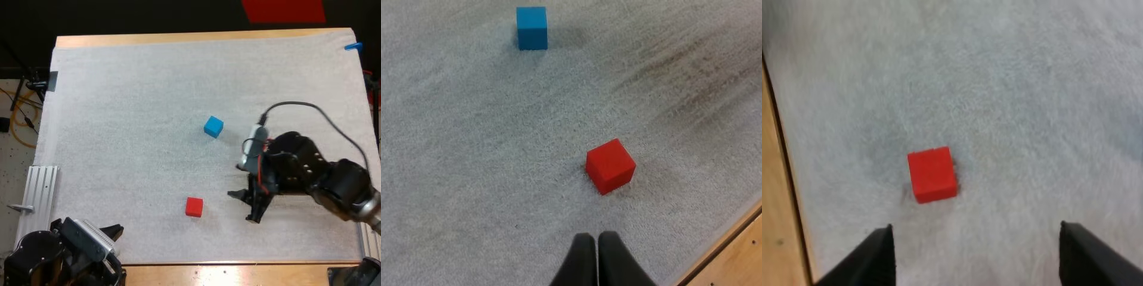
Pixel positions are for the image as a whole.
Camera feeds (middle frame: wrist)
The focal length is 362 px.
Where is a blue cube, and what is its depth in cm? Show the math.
Position in the image: (531, 27)
Edge pixels: (517, 29), (547, 27)
Size in the image = sqrt((547 - 517)^2 + (29 - 27)^2) = 30 px
Actual size: about 4.0 cm
Depth = focal length * actual size / size in the image = 362 * 4.0 / 30 = 48.3 cm
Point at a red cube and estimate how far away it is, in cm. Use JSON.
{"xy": [610, 167], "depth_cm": 38.6}
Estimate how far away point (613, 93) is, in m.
0.485
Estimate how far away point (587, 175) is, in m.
0.424
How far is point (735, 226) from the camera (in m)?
0.402
